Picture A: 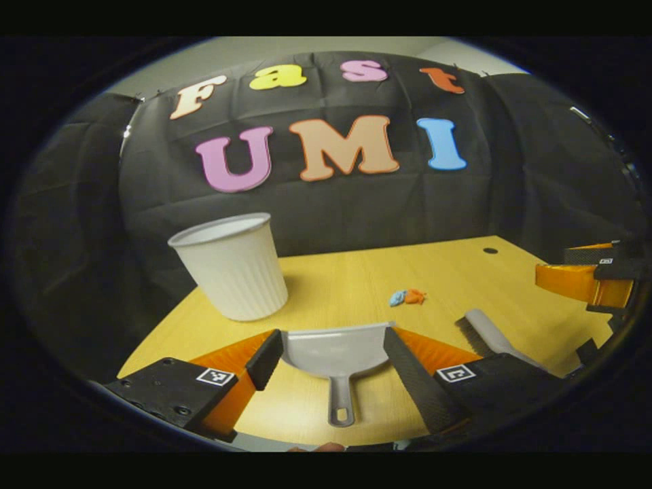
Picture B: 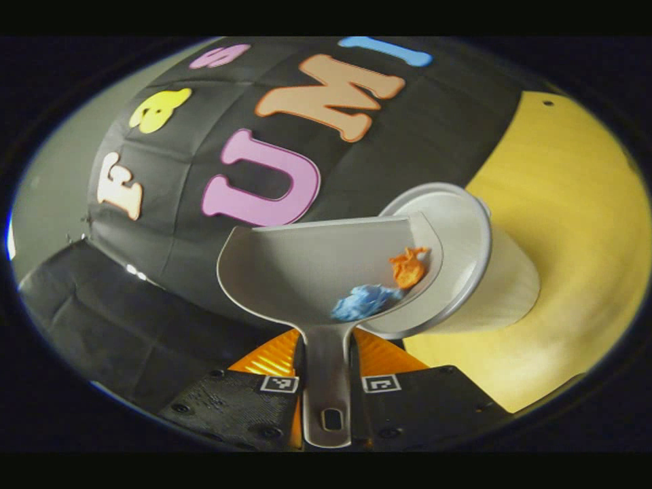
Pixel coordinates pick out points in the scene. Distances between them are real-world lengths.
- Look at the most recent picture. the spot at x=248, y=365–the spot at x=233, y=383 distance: 24 mm
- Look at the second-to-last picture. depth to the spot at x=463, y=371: 60 mm
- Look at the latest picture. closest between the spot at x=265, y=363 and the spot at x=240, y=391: The spot at x=240, y=391
